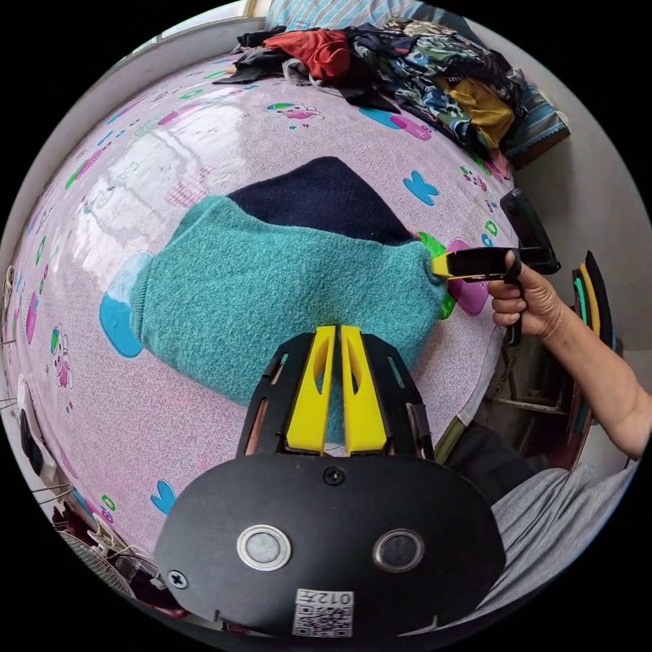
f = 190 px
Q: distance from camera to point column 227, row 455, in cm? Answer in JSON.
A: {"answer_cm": 17.7}
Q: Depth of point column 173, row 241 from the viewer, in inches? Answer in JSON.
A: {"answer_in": 5.9}
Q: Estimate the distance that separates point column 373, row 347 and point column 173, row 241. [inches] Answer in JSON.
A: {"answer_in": 8.7}
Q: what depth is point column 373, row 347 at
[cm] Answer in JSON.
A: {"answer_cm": 10.6}
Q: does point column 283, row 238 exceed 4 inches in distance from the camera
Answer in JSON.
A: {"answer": true}
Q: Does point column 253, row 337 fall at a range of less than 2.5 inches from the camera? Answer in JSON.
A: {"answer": false}
